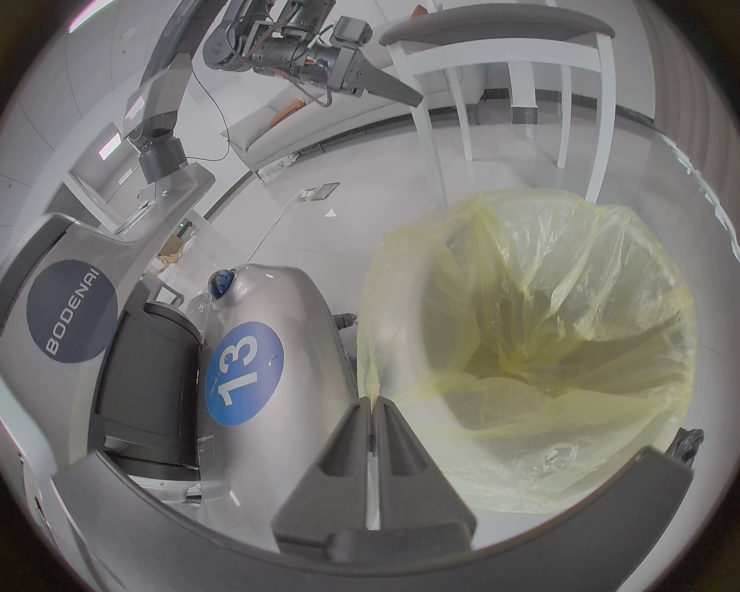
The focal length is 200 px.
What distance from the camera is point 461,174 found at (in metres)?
0.538

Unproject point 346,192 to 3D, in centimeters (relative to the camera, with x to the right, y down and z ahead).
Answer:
(-9.8, -43.7, 77.4)

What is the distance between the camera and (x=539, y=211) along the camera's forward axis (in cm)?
13.3

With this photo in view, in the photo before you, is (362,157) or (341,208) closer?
(341,208)

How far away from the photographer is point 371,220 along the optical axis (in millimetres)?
599

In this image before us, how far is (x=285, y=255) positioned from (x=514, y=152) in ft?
2.993

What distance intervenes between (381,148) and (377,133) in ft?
1.128

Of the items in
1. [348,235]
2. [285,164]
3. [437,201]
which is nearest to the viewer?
[437,201]

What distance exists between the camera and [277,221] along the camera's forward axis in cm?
93.9

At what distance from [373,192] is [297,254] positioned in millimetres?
362

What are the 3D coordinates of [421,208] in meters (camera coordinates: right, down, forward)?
(0.145, -0.253, 0.531)

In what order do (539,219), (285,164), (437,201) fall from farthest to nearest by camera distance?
(285,164), (437,201), (539,219)

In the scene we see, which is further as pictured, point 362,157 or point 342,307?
point 362,157

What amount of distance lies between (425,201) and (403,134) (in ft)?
2.344

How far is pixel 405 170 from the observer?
0.679 metres

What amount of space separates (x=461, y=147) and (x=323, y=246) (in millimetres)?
653

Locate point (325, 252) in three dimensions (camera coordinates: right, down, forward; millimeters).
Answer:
(-140, -144, 615)

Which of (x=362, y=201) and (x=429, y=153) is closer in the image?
(x=429, y=153)

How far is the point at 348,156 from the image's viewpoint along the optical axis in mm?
1029

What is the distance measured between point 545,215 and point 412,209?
455mm

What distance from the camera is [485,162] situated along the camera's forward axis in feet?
1.708

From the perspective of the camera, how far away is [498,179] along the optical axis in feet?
1.519

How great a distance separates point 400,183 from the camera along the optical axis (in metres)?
0.647
